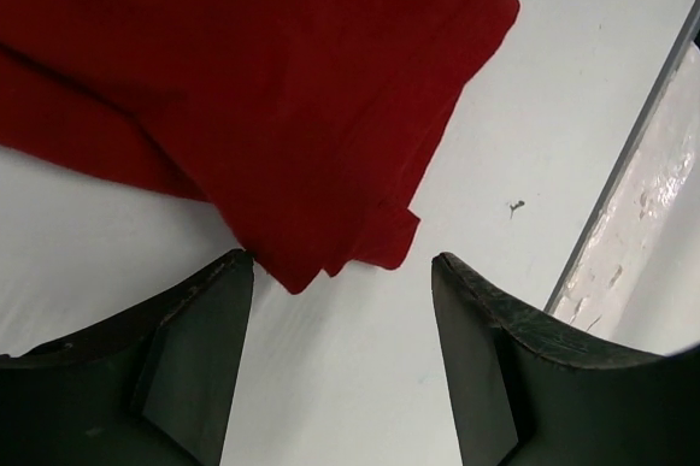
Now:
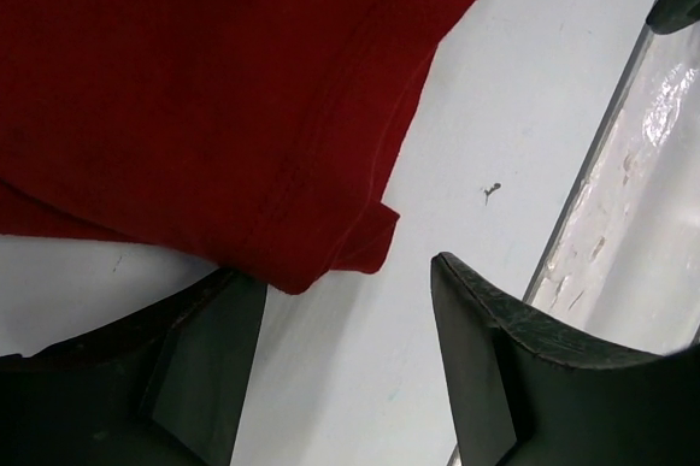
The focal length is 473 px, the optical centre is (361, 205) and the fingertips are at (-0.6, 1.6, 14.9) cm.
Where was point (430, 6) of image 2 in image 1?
[458, 57]
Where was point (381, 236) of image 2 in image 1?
[401, 236]
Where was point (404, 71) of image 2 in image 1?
[434, 105]
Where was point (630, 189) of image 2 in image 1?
[647, 224]
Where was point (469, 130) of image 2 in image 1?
[496, 152]
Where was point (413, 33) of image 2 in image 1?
[444, 77]
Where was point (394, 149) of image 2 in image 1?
[423, 165]
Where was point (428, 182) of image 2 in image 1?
[458, 192]
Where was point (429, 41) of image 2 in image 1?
[456, 83]
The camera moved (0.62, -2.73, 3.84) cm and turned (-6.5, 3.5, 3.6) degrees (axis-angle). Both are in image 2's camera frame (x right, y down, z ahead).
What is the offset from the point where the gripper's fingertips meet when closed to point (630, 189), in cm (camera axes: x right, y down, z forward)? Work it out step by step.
In image 1: (647, 224)
Lens distortion: small
Without the rotation = (647, 224) rotated by (6.5, -3.5, -3.6) degrees = (609, 154)
Disparity in y = 154 - 189 = -35 px
Pixels from centre = 154 - 205 = -51 px
Depth = (focal length * move down - pixels from centre * move ahead) / disparity = (473 * (-2.73) - (-51) * 3.84) / (-35) = (-1291.29 - (-195.84)) / (-35) = -1095.45 / (-35) = 31.3 cm
Right of the camera ~ 18.0 cm
Down from the camera ~ -1.0 cm
From the fingertips = (right, down, depth) - fingertips = (18.0, -1.0, 31.3) - (-0.6, 1.6, 14.9) = (18.6, -2.6, 16.4) cm
Between the fingers? no
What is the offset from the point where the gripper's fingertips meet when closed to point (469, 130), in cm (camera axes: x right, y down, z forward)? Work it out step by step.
In image 1: (496, 152)
Lens distortion: small
Without the rotation = (496, 152) rotated by (6.5, -3.5, -3.6) degrees = (462, 90)
Disparity in y = 90 - 130 = -40 px
Pixels from centre = 90 - 205 = -115 px
Depth = (focal length * move down - pixels from centre * move ahead) / disparity = (473 * (-2.73) - (-115) * 3.84) / (-40) = (-1291.29 - (-441.6)) / (-40) = -849.69 / (-40) = 21.2 cm
Right of the camera = (x - centre x) * depth / focal length = (469 - 361) * 21.2 / 473 = 4.8 cm
Down from the camera = (y - centre y) * depth / focal length = (130 - 205) * 21.2 / 473 = -3.4 cm
From the fingertips = (right, down, depth) - fingertips = (4.8, -3.4, 21.2) - (-0.6, 1.6, 14.9) = (5.4, -5.0, 6.3) cm
Between the fingers? no
